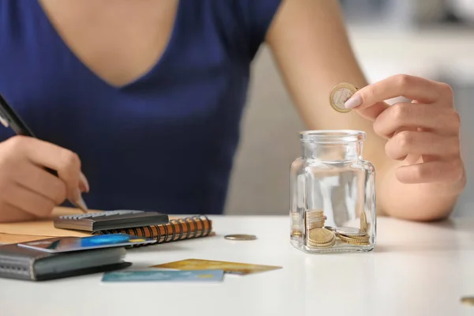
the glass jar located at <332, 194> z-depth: 0.82 meters.
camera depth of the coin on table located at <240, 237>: 0.87 meters.
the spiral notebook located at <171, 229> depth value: 0.83 meters.
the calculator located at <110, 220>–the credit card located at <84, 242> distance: 0.08 meters.
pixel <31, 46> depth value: 1.13 meters.
